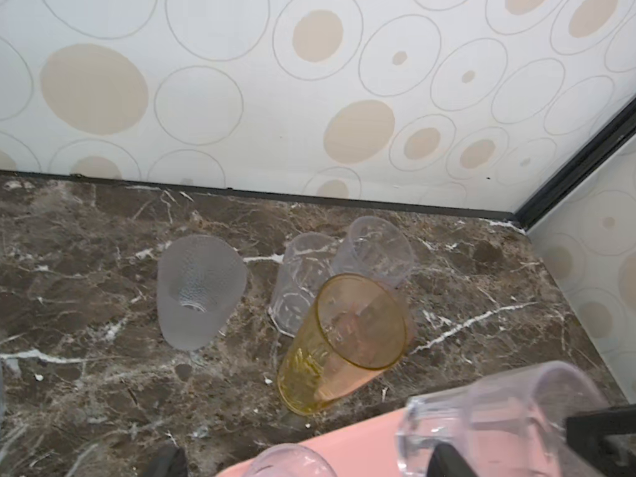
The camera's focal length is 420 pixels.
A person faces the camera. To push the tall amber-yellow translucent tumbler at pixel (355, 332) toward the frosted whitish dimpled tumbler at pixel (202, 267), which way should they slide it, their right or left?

right

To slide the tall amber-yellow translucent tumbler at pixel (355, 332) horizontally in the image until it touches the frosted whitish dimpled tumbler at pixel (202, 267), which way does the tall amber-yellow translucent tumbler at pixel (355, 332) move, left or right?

left

